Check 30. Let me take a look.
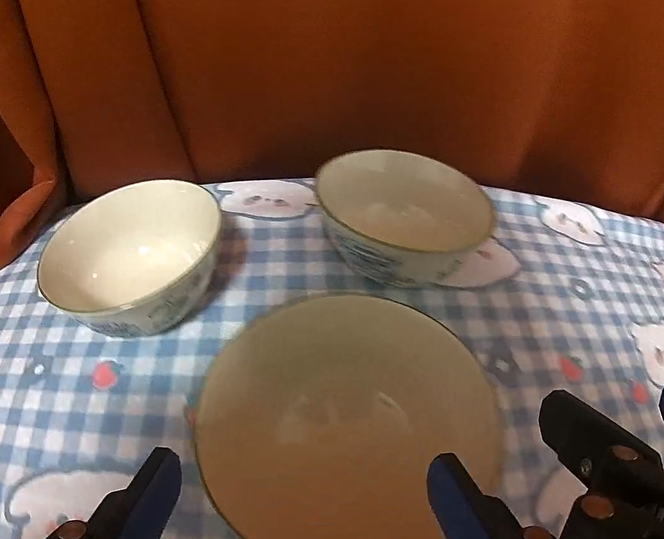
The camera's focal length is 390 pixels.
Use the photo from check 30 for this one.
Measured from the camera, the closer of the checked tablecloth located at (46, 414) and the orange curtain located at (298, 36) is the checked tablecloth.
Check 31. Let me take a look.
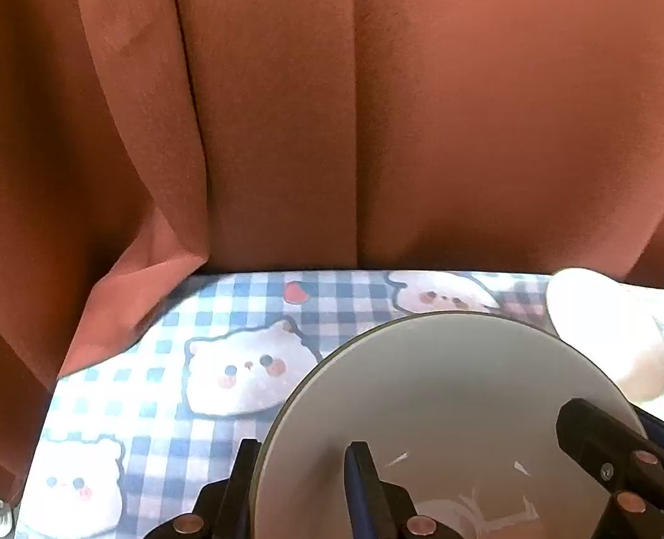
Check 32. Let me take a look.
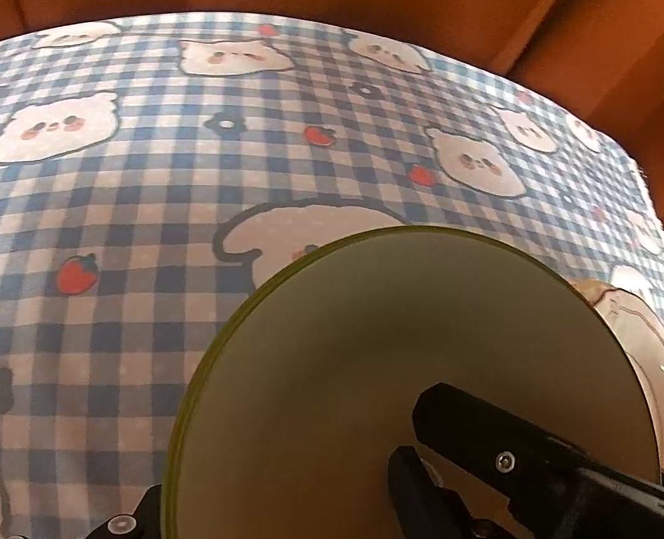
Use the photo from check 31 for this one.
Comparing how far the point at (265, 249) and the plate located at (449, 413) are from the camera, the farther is the point at (265, 249).
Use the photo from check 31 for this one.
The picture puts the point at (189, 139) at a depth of 21.8 centimeters.
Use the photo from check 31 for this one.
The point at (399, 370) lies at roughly 11.5 centimeters from the camera.
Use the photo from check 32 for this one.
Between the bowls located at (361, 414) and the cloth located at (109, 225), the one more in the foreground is the bowls.
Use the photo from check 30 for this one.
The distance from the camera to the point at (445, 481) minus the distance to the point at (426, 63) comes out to -21.5 centimeters.
